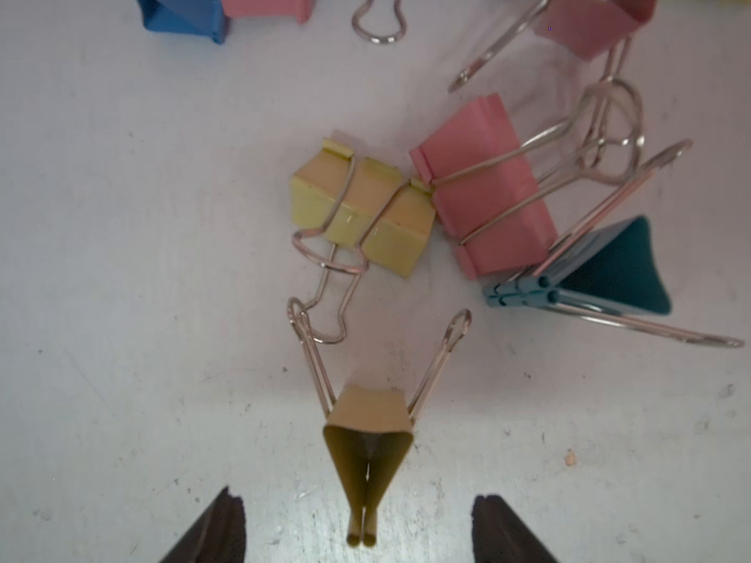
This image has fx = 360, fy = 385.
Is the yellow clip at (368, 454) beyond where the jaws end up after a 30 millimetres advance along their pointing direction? no
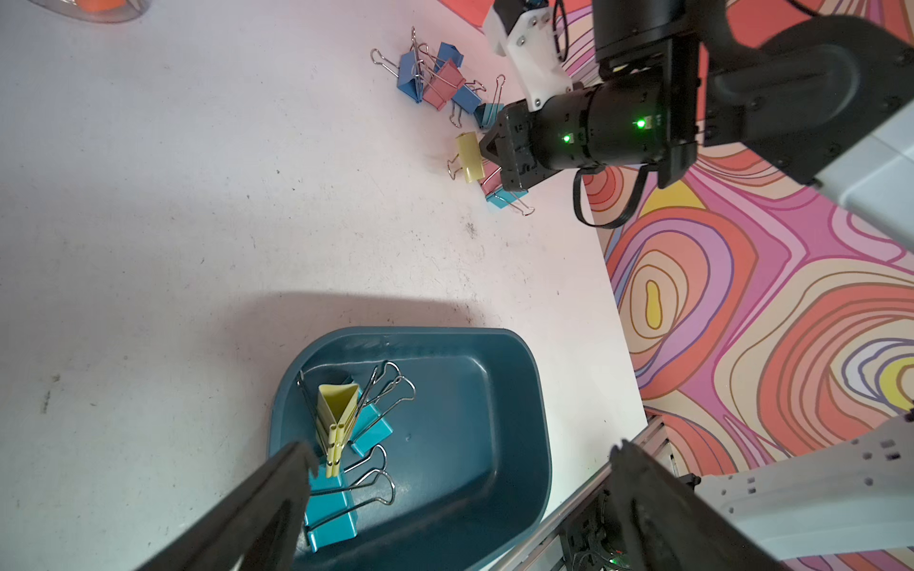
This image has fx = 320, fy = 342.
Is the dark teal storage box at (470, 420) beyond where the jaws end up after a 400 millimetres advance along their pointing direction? no
